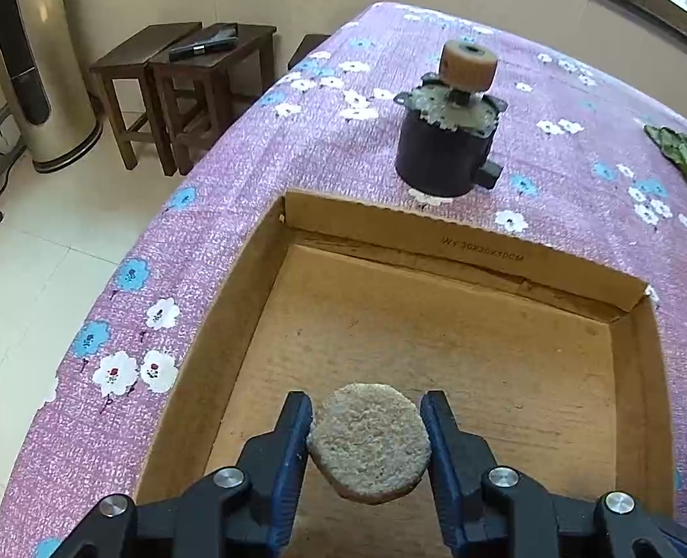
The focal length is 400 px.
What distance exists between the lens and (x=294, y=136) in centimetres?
25.8

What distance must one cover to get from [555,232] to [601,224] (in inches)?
2.13

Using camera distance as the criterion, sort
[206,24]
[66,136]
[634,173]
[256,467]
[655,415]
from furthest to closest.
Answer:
[66,136] > [206,24] > [634,173] > [655,415] > [256,467]

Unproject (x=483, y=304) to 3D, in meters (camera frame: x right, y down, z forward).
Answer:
(0.073, 0.013, 0.196)

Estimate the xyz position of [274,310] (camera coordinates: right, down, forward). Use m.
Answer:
(-0.033, 0.015, 0.188)

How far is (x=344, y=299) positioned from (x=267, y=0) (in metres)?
1.282

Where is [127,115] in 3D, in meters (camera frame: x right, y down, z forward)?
(-0.976, -0.742, 1.481)

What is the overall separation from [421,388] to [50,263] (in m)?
1.409

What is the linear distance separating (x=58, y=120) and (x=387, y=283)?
1.734m

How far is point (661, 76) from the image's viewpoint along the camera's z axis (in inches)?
31.66

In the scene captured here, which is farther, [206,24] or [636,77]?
[206,24]

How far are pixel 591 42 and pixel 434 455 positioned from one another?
1271 millimetres

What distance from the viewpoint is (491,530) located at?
0.063 m

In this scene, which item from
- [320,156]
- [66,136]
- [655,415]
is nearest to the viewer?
[655,415]

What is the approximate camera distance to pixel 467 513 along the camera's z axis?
67mm

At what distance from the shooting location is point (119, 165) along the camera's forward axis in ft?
4.513

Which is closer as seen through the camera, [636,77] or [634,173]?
[634,173]

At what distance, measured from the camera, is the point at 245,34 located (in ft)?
3.492

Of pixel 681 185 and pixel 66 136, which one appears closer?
pixel 681 185

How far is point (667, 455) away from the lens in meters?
0.119

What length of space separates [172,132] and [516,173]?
1.223m

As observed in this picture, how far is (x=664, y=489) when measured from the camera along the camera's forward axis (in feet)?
0.367

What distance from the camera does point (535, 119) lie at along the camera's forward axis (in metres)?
0.320
